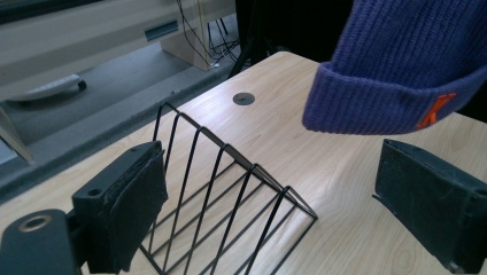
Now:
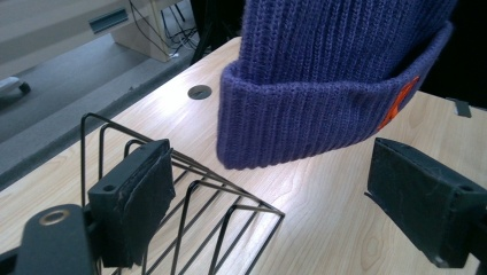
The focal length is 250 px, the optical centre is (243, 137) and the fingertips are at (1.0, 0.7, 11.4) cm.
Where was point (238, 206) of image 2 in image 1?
[275, 204]
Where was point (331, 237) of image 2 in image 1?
[362, 245]
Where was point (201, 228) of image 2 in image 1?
[238, 220]
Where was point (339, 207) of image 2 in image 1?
[372, 218]
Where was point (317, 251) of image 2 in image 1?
[347, 255]
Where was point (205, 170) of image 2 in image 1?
[248, 164]
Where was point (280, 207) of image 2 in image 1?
[314, 210]
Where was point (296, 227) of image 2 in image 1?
[328, 231]
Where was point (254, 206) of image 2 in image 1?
[290, 206]
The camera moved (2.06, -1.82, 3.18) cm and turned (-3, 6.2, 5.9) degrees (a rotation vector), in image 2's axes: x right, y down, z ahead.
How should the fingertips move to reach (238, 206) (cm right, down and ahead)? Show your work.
Match in image 1: (275, 204)
Lens distortion: small
Corrected for the turn = (275, 204) rotated by (3, -6.2, -5.9) degrees = (253, 187)
Shift in y = 187 - 206 = -19 px
Pixels from centre = 187 - 137 = 50 px
Depth = (focal length * move down - pixels from centre * move ahead) / shift = (250 * (-1.82) - 50 * 3.18) / (-19) = (-455 - 159) / (-19) = -614 / (-19) = 32.3 cm
Right of the camera = (x - centre x) * depth / focal length = (238 - 243) * 32.3 / 250 = -0.6 cm
Down from the camera = (y - centre y) * depth / focal length = (206 - 137) * 32.3 / 250 = 8.9 cm
From the fingertips = (right, down, depth) - fingertips = (-0.6, 8.9, 32.3) - (1.0, 0.7, 11.4) = (-1.6, 8.2, 20.9) cm
Between the fingers? no
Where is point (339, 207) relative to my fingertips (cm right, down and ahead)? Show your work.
Match in image 1: (372, 218)
Lens distortion: small
Corrected for the turn = (372, 218) rotated by (3, -6.2, -5.9) degrees = (344, 189)
Shift in y = 189 - 207 = -18 px
Pixels from centre = 189 - 137 = 52 px
Depth = (focal length * move down - pixels from centre * move ahead) / shift = (250 * (-1.82) - 52 * 3.18) / (-18) = (-455 - 165.36) / (-18) = -620.36 / (-18) = 34.5 cm
Right of the camera = (x - centre x) * depth / focal length = (339 - 243) * 34.5 / 250 = 13.2 cm
Down from the camera = (y - centre y) * depth / focal length = (207 - 137) * 34.5 / 250 = 9.7 cm
From the fingertips = (right, down, depth) - fingertips = (13.2, 9.7, 34.5) - (1.0, 0.7, 11.4) = (12.2, 9.0, 23.1) cm
Between the fingers? no
